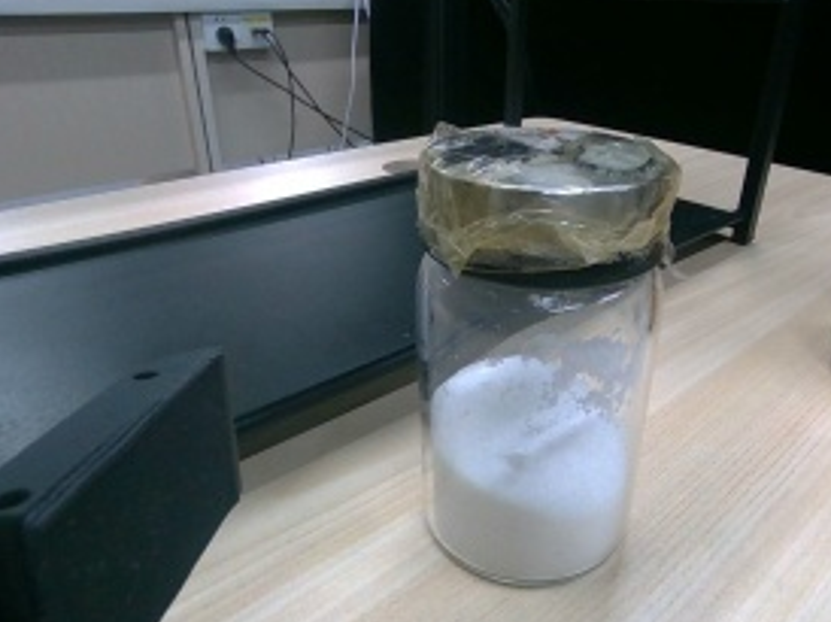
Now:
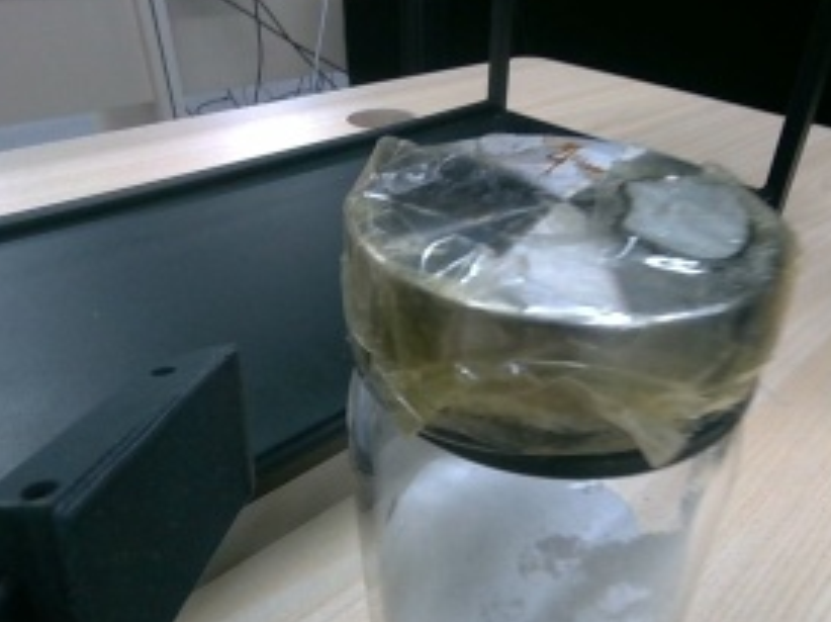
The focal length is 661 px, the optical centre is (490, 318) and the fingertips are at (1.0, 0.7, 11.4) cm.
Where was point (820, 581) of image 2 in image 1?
[759, 472]
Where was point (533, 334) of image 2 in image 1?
[526, 198]
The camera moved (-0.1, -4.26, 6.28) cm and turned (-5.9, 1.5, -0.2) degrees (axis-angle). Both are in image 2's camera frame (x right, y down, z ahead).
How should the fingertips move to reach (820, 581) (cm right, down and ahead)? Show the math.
Same point in image 1: (759, 472)
Lens distortion: small
Without the rotation = (759, 472) rotated by (5.9, -1.5, 0.2) degrees = (734, 401)
Disparity in y = 401 - 581 = -180 px
Pixels from centre = 401 - 318 = 83 px
Depth = (focal length * move down - pixels from centre * move ahead) / disparity = (661 * (-4.26) - 83 * 6.28) / (-180) = (-2815.86 - 521.24) / (-180) = -3337.1 / (-180) = 18.5 cm
Right of the camera ~ 9.3 cm
Down from the camera ~ 7.5 cm
Offset = (right, down, depth) - fingertips = (9.3, 7.5, 18.5) - (1.0, 0.7, 11.4) = (8.3, 6.8, 7.1) cm
Would closing now pinch that exact spot? no
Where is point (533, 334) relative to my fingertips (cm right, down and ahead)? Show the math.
Same point in image 1: (526, 198)
Lens distortion: small
Without the rotation = (526, 198) rotated by (5.9, -1.5, 0.2) degrees = (510, 126)
Disparity in y = 126 - 334 = -208 px
Pixels from centre = 126 - 318 = -192 px
Depth = (focal length * move down - pixels from centre * move ahead) / disparity = (661 * (-4.26) - (-192) * 6.28) / (-208) = (-2815.86 - (-1205.76)) / (-208) = -1610.1 / (-208) = 7.7 cm
Right of the camera = (x - centre x) * depth / focal length = (533 - 490) * 7.7 / 661 = 0.5 cm
Down from the camera = (y - centre y) * depth / focal length = (334 - 318) * 7.7 / 661 = 0.2 cm
Offset = (right, down, depth) - fingertips = (0.5, 0.2, 7.7) - (1.0, 0.7, 11.4) = (-0.5, -0.5, -3.7) cm
Would closing now pinch that exact spot? maybe
